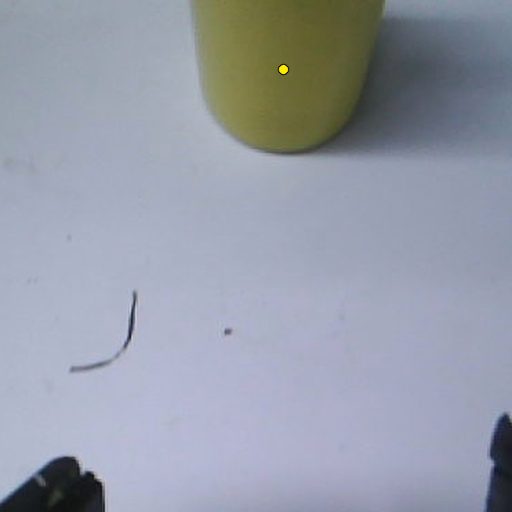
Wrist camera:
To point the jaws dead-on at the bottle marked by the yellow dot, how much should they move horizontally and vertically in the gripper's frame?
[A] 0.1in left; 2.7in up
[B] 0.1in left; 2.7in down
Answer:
[A] 0.1in left; 2.7in up
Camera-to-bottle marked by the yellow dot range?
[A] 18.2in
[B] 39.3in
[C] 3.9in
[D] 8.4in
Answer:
[D] 8.4in
